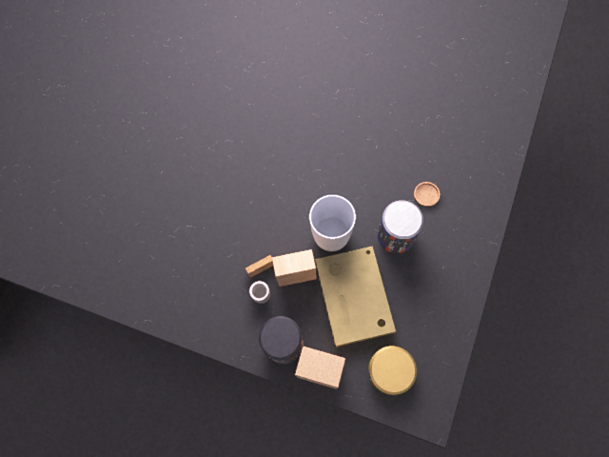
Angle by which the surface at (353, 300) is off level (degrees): 0 deg
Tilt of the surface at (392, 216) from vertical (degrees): 90 deg
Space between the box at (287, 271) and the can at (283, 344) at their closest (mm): 73 millimeters
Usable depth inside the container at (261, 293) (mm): 33 millimeters
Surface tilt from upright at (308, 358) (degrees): 90 deg
